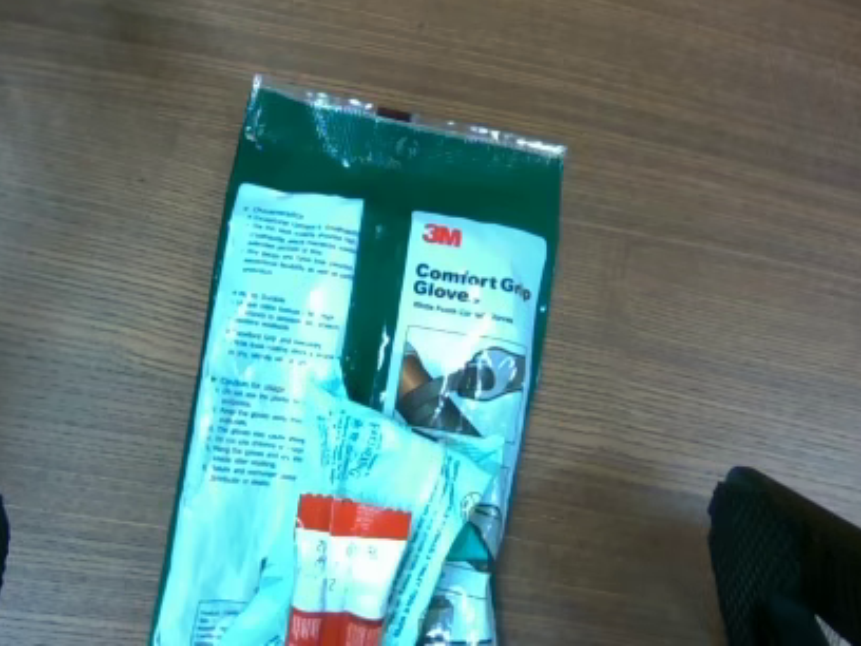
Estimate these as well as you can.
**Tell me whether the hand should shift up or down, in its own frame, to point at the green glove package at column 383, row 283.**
down

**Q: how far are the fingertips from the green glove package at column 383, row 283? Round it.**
0.18 m

